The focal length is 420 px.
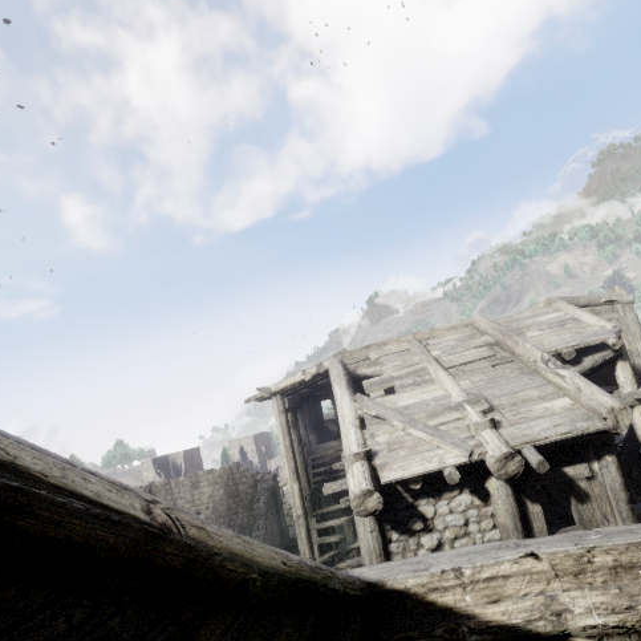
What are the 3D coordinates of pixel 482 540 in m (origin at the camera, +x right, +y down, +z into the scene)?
(3.04, 4.14, 7.53)

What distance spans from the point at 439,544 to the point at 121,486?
761 centimetres

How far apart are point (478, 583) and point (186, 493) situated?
3251 centimetres

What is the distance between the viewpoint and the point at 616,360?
10609 millimetres

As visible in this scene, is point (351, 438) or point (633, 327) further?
point (633, 327)

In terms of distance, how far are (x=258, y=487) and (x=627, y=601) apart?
30528 millimetres

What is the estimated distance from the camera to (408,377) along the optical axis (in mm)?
11015

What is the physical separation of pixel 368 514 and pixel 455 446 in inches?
80.4

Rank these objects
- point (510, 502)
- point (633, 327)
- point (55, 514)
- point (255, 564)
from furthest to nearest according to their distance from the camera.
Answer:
point (633, 327) > point (510, 502) > point (255, 564) > point (55, 514)

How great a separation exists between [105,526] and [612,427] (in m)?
8.54

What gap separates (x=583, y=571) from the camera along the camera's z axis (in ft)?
12.0

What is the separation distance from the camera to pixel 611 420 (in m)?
7.34

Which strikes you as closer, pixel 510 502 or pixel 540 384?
pixel 510 502

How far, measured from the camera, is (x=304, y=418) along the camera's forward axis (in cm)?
1753

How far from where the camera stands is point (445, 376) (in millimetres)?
10362

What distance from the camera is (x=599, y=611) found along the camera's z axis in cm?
354

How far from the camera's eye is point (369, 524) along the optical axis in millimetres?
7593

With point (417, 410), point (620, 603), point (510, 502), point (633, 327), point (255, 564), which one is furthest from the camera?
point (633, 327)

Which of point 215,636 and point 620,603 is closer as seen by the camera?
point 215,636

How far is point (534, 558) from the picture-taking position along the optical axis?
375 centimetres

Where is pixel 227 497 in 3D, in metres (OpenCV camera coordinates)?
(-7.06, 13.66, 31.68)

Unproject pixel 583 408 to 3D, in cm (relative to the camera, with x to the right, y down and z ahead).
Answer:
(505, 171, 789)

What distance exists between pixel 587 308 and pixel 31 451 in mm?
15088
